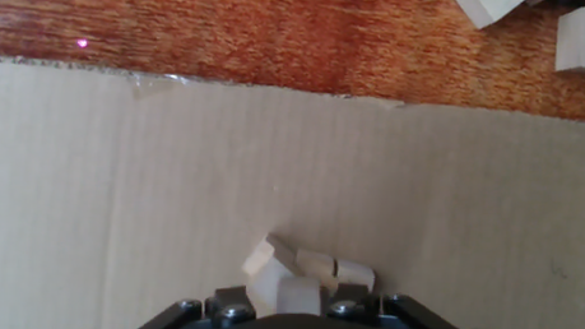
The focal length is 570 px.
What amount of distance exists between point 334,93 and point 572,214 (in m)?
0.149

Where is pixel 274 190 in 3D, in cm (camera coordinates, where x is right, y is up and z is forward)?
(-1.0, -1.5, 32.2)

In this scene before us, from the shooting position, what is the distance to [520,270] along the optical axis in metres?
0.324

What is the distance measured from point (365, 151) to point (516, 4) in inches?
4.28

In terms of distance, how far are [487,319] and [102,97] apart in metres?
0.248

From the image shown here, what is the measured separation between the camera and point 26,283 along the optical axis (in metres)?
0.330

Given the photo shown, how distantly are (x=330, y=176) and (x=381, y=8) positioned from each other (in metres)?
0.099

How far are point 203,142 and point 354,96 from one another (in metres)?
0.089

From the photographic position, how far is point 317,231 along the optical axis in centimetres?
32.3

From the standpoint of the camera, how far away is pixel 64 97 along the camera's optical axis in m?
0.321

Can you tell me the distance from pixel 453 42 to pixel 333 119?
8.0 centimetres

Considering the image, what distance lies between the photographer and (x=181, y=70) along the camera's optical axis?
0.325 meters

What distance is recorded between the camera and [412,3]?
1.042ft

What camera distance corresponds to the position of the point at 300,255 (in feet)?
1.052

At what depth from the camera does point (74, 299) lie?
32.9 centimetres

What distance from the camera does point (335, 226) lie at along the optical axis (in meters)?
0.323

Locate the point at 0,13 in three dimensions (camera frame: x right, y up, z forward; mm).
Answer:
(-164, 85, 324)

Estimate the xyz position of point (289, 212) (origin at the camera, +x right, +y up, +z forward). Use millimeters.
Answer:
(-1, -27, 323)
